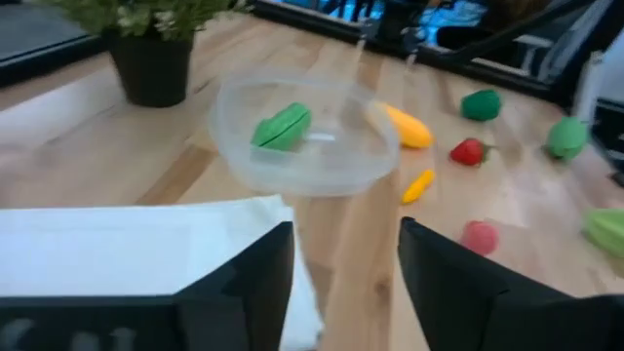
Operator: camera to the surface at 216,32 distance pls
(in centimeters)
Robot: Depth: 55.5 centimetres.
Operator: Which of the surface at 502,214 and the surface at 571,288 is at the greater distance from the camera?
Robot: The surface at 502,214 is further away.
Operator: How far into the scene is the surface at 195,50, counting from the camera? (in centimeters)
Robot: It's 48.3 centimetres away.
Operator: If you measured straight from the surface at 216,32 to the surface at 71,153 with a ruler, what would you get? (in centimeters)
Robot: I'd say 37.2 centimetres.
